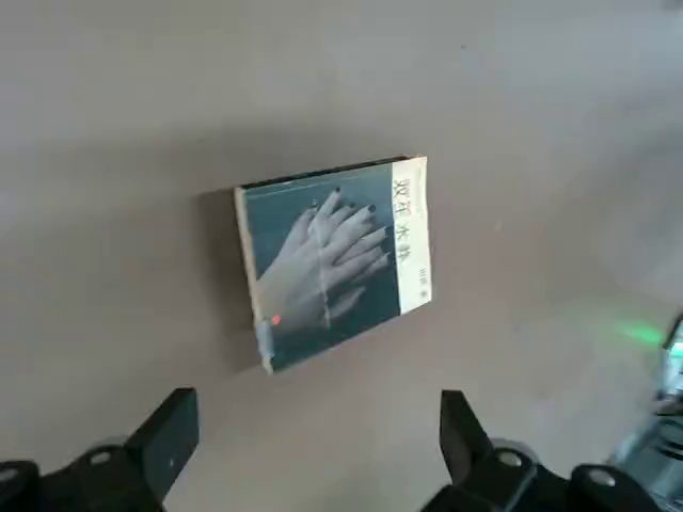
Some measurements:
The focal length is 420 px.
**Question:** How far forward must the end effector still travel before its fingertips come level with the book seen at 332,260 in m? Number only.
**Answer:** 0.231

**Question:** Based on the hand-eye camera, up or down to aim at the book seen at 332,260?
**Answer:** up

